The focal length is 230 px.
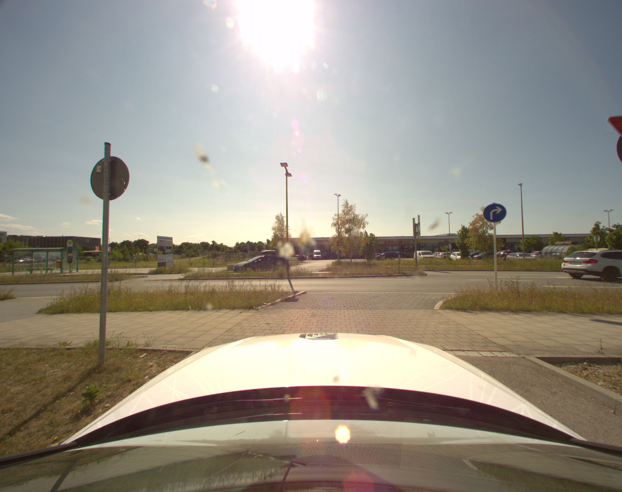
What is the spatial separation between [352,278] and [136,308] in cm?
1000

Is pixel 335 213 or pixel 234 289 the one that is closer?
pixel 234 289

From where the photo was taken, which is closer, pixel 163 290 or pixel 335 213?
pixel 163 290

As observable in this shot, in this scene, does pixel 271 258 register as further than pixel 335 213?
No

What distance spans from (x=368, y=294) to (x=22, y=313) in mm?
10720

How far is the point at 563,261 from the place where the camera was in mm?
12776

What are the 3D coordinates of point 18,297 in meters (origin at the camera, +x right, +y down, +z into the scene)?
(-12.62, 2.22, 9.90)

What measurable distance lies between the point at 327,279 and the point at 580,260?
13.0 meters

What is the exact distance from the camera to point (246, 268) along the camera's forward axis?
17695mm

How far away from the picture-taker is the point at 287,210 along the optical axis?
50.8 ft

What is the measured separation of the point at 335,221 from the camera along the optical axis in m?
30.4

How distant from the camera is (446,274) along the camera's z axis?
49.7ft

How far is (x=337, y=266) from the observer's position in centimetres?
2238

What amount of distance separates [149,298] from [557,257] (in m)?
19.7

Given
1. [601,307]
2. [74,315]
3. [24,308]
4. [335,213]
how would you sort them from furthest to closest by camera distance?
[335,213]
[24,308]
[74,315]
[601,307]

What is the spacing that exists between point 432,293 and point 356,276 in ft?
18.7

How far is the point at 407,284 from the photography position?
1096cm

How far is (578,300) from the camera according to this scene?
20.7ft

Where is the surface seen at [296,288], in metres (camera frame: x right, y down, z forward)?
(-0.88, 1.96, 10.58)

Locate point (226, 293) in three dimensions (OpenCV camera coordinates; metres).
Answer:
(-3.16, 1.71, 8.24)

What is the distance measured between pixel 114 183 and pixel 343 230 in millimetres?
26262

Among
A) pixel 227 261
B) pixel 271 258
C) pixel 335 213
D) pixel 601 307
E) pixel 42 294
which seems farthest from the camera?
pixel 227 261

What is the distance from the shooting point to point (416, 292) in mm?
9028
